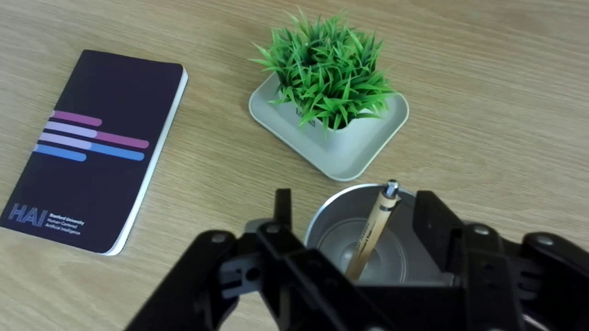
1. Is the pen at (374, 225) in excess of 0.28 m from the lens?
no
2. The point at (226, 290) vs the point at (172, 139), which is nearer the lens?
the point at (226, 290)
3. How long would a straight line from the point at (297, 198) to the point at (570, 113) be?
0.274 m
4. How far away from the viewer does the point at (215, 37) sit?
0.379 m
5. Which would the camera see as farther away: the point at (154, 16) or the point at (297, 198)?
the point at (154, 16)
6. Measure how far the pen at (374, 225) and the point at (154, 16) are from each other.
0.350 m
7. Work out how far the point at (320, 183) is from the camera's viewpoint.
0.320 m
